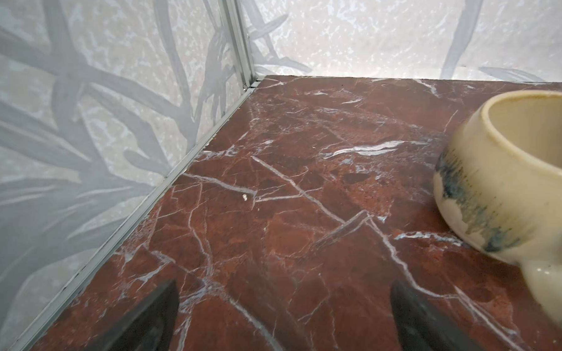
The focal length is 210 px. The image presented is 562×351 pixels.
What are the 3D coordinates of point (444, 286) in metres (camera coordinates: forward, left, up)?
(0.149, -0.118, -0.075)

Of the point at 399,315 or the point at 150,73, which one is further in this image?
the point at 150,73

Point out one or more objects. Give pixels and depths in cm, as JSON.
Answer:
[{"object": "beige mug", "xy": [507, 181], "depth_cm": 11.2}]

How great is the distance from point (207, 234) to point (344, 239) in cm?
12.8

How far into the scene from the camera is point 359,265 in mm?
167

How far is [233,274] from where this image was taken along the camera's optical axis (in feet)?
0.581

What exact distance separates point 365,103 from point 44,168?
15.45 inches

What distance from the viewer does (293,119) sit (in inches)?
12.55

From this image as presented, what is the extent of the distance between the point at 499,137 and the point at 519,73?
35.7 centimetres

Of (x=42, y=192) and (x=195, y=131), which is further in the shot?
(x=195, y=131)

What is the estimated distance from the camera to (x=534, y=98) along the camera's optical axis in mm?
141

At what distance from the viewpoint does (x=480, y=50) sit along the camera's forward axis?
32.4 centimetres

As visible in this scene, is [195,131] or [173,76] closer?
[173,76]

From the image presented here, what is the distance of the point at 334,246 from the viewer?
18.0cm

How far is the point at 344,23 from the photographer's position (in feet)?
1.201

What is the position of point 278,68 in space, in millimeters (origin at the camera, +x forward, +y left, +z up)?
(461, 6, 221)

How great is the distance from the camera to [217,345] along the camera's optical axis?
146 millimetres

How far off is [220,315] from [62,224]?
214 millimetres
